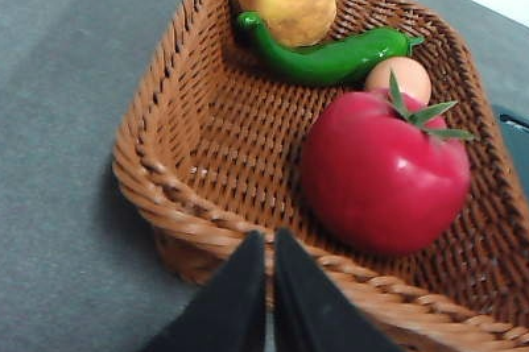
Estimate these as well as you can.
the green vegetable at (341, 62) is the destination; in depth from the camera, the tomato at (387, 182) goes farther
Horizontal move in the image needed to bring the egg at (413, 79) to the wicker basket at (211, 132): left.
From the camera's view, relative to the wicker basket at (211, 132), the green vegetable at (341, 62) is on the right.
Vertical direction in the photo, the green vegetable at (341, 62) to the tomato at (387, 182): down.
